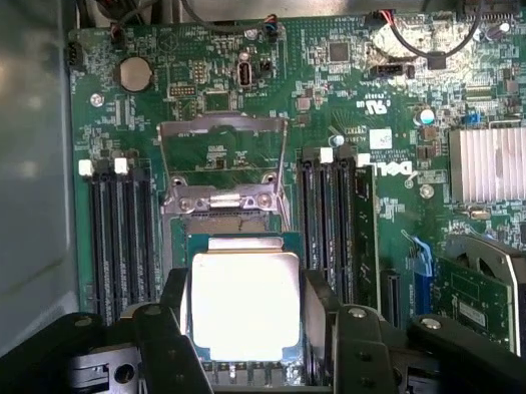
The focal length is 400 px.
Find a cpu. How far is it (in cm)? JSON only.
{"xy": [244, 305], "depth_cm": 13.6}
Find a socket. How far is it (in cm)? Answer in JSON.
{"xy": [231, 224], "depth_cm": 23.1}
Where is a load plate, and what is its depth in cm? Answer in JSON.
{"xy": [221, 153], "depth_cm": 23.8}
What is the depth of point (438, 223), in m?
0.235
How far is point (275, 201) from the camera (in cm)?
23.1
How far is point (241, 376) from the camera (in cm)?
23.4
